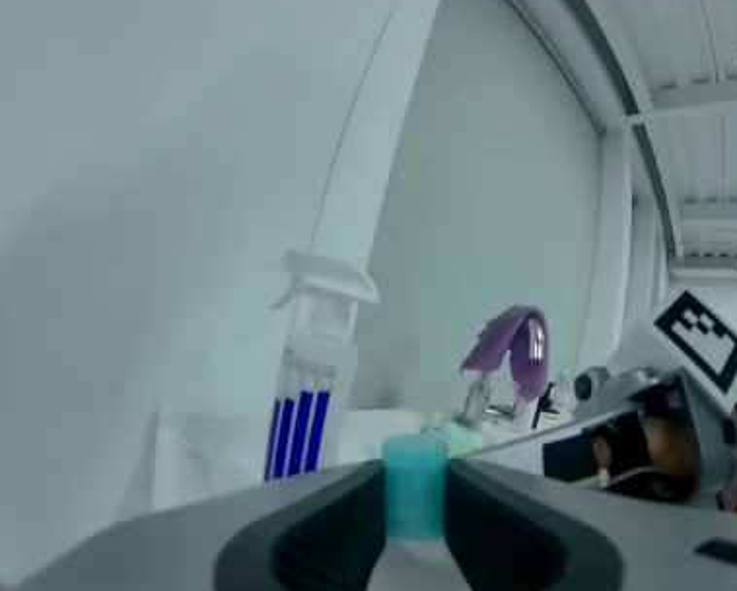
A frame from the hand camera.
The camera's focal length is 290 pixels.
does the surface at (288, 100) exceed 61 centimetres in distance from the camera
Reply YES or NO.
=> NO
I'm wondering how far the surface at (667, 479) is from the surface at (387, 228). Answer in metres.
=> about 0.653 metres
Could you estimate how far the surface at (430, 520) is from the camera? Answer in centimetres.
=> about 9.3 centimetres
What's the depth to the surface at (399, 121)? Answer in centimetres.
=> about 47.1 centimetres
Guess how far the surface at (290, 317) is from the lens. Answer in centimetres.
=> about 39.6 centimetres
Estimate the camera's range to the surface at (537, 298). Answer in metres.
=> about 1.057 metres
